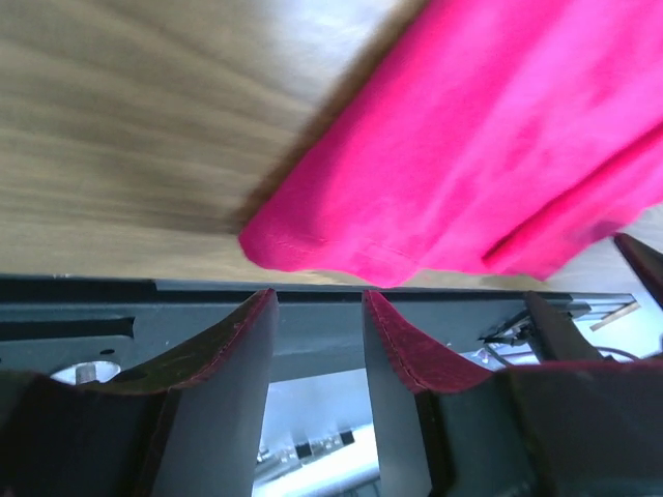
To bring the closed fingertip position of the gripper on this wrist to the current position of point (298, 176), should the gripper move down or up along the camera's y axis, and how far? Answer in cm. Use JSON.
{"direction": "up", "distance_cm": 4.2}

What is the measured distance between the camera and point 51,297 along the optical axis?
6.04 inches

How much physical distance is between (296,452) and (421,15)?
0.786 meters

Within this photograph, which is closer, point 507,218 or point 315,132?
point 315,132

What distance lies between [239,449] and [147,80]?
3.52 inches

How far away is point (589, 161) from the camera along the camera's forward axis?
20.1cm

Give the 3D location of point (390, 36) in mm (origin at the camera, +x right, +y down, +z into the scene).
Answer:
(15, -57, 105)

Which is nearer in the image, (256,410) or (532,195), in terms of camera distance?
(256,410)

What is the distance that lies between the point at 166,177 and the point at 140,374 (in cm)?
6.5

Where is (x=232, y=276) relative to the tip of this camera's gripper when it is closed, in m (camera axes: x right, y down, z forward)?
(-0.039, -0.006, 0.029)

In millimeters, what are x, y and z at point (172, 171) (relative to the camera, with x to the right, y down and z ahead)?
(-47, -24, 118)

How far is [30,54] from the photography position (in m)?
0.081

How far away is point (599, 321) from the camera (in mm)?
754

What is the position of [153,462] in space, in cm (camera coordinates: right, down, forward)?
(-2.6, 3.0, 5.7)

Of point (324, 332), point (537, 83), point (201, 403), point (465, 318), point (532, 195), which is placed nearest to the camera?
point (201, 403)

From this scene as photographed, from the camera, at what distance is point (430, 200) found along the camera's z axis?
0.544 ft

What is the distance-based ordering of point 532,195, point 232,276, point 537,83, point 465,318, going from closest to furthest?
point 537,83
point 232,276
point 532,195
point 465,318

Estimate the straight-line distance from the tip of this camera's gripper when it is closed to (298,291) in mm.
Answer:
81

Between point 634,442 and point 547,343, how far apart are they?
0.297 meters

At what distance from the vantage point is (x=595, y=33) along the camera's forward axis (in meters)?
0.128

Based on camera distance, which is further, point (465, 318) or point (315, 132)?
point (465, 318)

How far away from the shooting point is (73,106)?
0.302 ft

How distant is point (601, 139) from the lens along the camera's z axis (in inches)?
7.35

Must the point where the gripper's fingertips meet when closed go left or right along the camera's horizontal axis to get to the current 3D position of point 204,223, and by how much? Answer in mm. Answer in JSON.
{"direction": "left", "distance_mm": 40}

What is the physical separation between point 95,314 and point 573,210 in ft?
0.821

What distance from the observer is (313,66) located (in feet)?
0.344

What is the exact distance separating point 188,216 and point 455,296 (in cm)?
25.2
